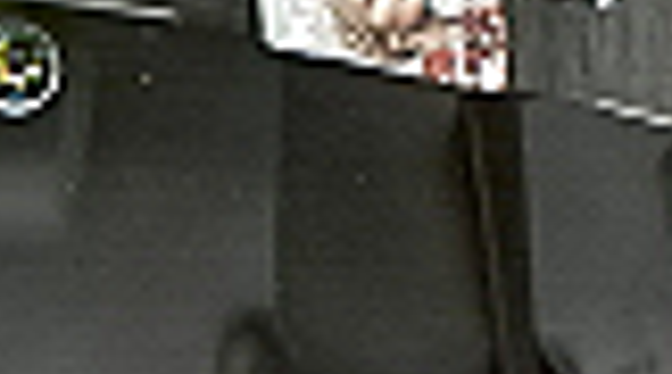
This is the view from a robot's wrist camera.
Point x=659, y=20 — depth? Looks like 1.061 meters.
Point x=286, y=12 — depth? Looks like 0.760 meters.
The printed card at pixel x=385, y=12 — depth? Looks like 0.812 meters.
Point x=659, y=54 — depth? Looks like 1.056 meters.
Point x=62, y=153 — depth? Looks like 0.416 meters.
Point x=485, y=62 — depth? Looks like 0.868 meters.
